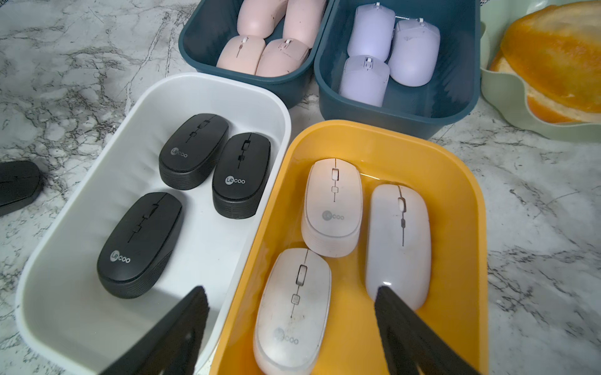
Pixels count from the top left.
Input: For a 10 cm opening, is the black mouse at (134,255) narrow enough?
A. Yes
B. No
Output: A
